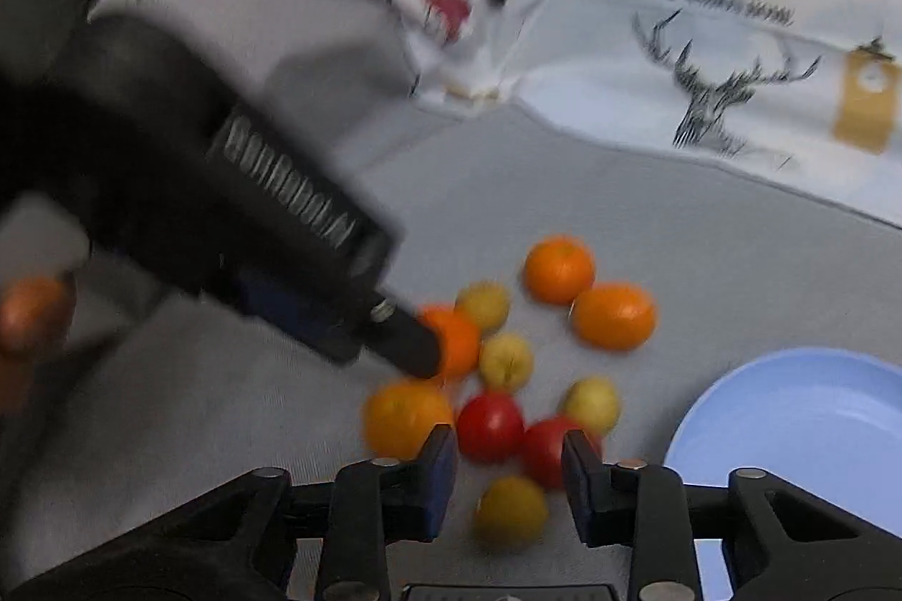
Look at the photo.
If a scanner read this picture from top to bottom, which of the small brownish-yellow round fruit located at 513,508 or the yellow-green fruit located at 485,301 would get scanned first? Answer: The yellow-green fruit.
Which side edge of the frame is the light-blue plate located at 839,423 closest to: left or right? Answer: Right.
